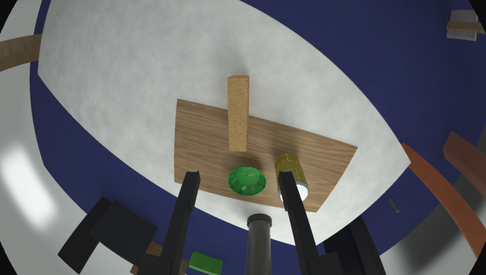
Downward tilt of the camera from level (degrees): 64 deg
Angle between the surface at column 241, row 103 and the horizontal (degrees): 0 deg
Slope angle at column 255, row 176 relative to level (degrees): 2 deg
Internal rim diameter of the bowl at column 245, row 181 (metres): 0.10 meters
